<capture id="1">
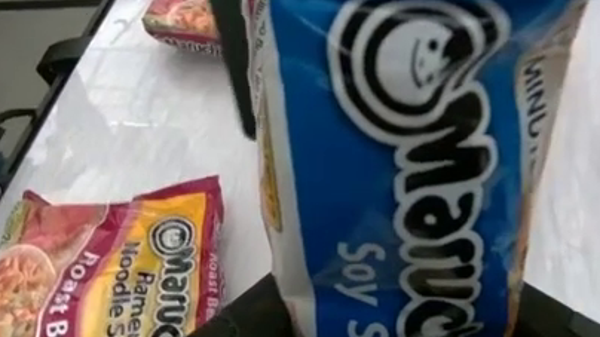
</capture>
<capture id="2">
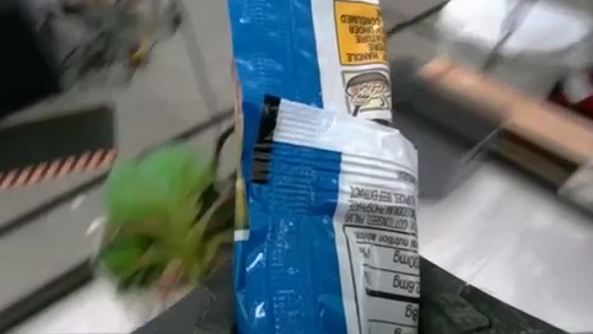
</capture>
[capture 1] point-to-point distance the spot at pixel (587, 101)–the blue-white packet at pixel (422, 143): 10.8 in
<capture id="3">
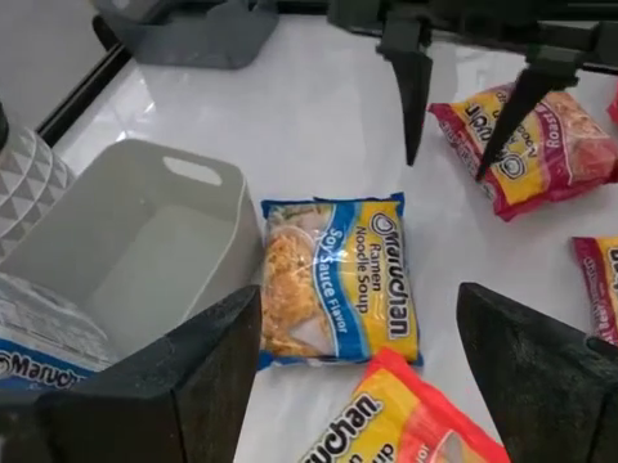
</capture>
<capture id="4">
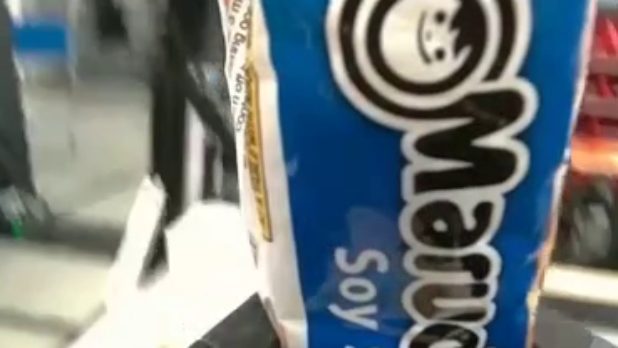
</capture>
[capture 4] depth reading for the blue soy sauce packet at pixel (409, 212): 2.4 in
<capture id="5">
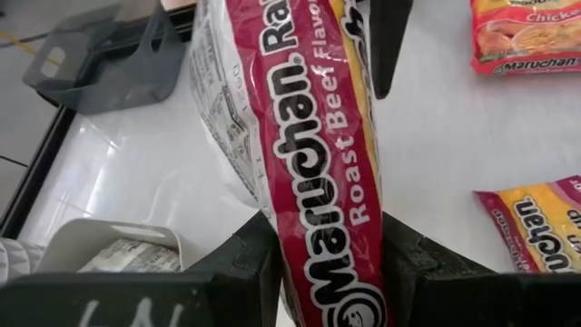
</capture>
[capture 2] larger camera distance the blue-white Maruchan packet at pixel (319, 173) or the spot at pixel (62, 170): the spot at pixel (62, 170)
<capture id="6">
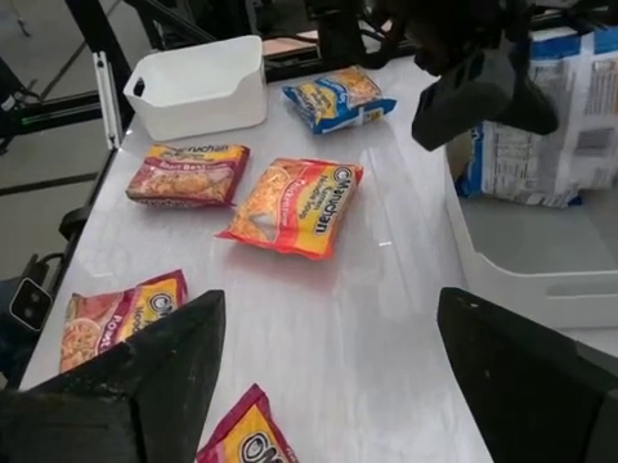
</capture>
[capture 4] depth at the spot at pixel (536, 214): 2.4 in
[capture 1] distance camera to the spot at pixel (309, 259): 2.6 in
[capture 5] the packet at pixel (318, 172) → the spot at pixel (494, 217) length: 9.1 in
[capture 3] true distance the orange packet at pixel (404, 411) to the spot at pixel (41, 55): 116.0 in
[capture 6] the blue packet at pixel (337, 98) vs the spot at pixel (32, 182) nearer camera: the blue packet at pixel (337, 98)
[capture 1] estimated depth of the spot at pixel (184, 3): 13.3 in
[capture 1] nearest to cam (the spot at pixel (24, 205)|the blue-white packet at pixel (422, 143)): the blue-white packet at pixel (422, 143)
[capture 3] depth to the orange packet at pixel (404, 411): 9.4 in
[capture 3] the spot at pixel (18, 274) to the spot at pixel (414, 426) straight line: 11.3 in
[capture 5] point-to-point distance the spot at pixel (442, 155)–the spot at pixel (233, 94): 10.1 in
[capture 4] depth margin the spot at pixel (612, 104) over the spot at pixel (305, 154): 139.8 in
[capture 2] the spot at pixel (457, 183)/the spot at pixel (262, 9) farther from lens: the spot at pixel (457, 183)
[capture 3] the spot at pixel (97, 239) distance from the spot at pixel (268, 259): 6.0 in
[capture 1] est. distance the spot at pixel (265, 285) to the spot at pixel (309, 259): 0.9 in
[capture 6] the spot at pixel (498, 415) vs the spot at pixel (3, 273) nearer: the spot at pixel (498, 415)
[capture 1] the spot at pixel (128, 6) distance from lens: 16.4 in
